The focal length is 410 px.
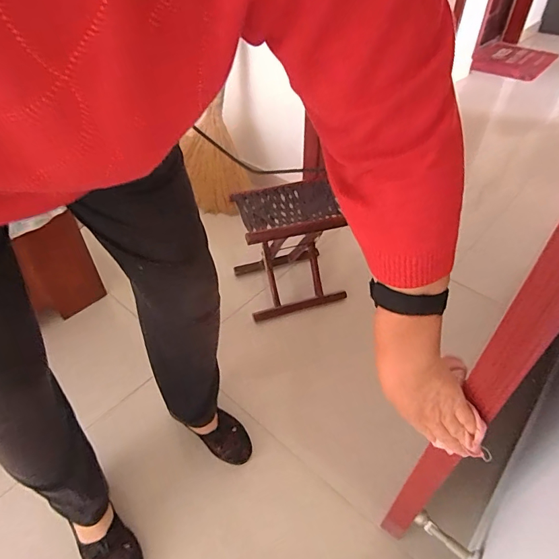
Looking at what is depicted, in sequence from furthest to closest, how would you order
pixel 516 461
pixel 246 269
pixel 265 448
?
pixel 246 269 → pixel 265 448 → pixel 516 461

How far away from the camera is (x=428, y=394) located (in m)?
0.438

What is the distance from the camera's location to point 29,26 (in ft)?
0.591

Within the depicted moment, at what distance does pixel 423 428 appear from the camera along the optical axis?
18.93 inches

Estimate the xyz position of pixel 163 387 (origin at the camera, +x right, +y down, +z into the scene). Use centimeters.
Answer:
(-25.6, 23.8, 89.4)

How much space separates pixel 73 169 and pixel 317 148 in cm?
123.5

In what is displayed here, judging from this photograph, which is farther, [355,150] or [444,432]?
[444,432]

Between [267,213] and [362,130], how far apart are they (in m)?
0.856

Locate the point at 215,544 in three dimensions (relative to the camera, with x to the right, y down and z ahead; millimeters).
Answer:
(-140, 582, 891)

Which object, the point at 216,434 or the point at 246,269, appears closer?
the point at 216,434

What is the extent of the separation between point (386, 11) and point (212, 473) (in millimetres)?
1035

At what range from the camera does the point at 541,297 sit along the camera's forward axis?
33.3 cm

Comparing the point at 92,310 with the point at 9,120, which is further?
the point at 92,310

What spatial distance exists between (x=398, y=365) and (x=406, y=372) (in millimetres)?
11

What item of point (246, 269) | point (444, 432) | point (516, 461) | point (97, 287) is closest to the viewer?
point (444, 432)

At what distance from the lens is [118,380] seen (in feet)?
4.166

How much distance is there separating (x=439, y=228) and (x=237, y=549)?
34.32 inches

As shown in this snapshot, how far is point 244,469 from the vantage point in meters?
1.038

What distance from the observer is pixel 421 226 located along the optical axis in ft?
1.076

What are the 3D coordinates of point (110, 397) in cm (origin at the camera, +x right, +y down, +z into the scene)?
(-51.3, 35.9, 123.4)

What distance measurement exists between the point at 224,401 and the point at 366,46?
100.1 centimetres

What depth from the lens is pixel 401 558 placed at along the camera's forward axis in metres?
0.834

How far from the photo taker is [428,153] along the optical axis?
28.9cm
